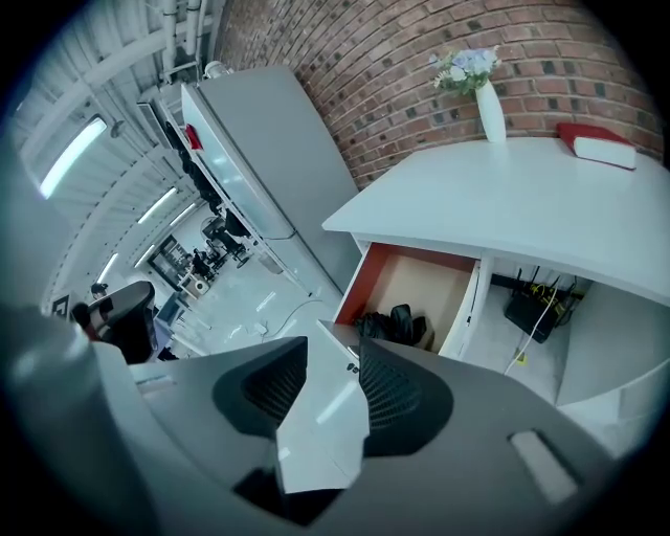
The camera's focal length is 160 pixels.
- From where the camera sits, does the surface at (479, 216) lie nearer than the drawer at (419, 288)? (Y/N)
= Y
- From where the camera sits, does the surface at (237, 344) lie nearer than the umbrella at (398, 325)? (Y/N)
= N
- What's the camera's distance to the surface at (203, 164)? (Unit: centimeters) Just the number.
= 76.2
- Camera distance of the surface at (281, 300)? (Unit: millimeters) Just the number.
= 1589
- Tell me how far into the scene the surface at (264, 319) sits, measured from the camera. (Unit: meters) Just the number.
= 1.488
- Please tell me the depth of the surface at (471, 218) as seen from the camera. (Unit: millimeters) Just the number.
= 175
